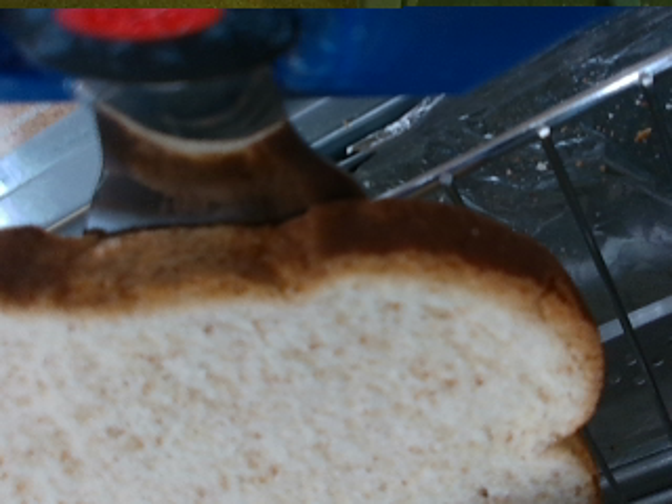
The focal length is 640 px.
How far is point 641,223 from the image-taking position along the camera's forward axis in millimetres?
203

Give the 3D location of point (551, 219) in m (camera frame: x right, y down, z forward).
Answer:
(0.064, -0.009, 0.200)

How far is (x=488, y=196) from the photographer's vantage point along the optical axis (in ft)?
0.629

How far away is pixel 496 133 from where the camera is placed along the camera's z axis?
181 millimetres

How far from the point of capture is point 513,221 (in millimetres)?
198

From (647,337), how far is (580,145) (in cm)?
6.6

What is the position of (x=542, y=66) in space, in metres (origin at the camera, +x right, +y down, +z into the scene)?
(0.051, -0.047, 0.167)

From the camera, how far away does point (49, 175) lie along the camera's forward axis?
181 millimetres

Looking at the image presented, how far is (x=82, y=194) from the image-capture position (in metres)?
0.182

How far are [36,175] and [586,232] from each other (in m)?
0.165

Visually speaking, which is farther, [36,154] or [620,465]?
[620,465]

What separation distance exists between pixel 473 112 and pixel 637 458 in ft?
0.516

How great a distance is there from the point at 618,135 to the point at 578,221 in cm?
3.0

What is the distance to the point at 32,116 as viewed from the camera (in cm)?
17.5

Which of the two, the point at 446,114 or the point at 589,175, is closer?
the point at 446,114

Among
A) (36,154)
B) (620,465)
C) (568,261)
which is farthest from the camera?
(620,465)

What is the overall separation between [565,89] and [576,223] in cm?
4.7

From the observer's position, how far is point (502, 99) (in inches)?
6.78

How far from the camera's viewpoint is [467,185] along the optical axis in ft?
0.620

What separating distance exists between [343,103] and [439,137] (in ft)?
0.102

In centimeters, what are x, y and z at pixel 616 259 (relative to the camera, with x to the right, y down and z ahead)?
(8.9, 0.3, 21.2)

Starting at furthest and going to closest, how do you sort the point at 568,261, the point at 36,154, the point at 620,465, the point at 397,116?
the point at 620,465 > the point at 568,261 > the point at 36,154 > the point at 397,116
